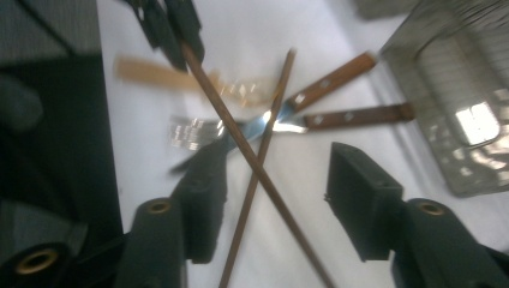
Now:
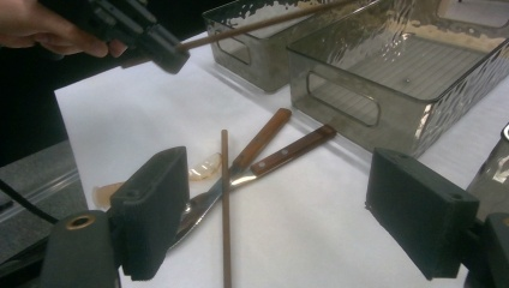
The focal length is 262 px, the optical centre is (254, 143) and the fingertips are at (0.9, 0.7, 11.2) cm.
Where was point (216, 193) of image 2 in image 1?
[258, 129]
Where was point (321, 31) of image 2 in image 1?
out of view
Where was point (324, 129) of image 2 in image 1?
[403, 109]
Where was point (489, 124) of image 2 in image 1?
out of view
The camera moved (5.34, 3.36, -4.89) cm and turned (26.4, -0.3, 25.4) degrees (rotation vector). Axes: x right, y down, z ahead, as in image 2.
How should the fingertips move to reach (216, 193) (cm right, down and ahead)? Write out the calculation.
In image 1: (258, 129)
Lens distortion: small
Corrected for the turn = (258, 129) rotated by (-26.4, 0.3, -25.4) degrees = (281, 251)
Shift in x = 281 - 216 = 65 px
Pixels from centre = 281 - 254 = 27 px
Depth = (focal length * move right - pixels from centre * move ahead) / shift = (262 * 5.34 - 27 * (-4.89)) / 65 = (1399.08 - (-132.03)) / 65 = 1531.11 / 65 = 23.6 cm
Right of the camera = (x - centre x) * depth / focal length = (216 - 254) * 23.6 / 262 = -3.4 cm
Down from the camera = (y - centre y) * depth / focal length = (193 - 143) * 23.6 / 262 = 4.5 cm
From the fingertips = (right, down, depth) - fingertips = (-3.4, 4.5, 23.6) - (0.9, 0.7, 11.2) = (-4.3, 3.8, 12.4) cm
Would closing now pinch that exact spot? no
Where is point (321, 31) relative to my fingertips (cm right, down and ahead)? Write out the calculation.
In image 1: out of view, so can't triangulate
Depth by eye ≈ 29.5 cm
Right of the camera = (x - centre x) * depth / focal length = (321 - 254) * 29.5 / 262 = 7.5 cm
Down from the camera = (y - centre y) * depth / focal length = (31 - 143) * 29.5 / 262 = -12.6 cm
From the fingertips = (right, down, depth) - fingertips = (7.5, -12.6, 29.5) - (0.9, 0.7, 11.2) = (6.6, -13.3, 18.3) cm
Would closing now pinch that exact spot? no
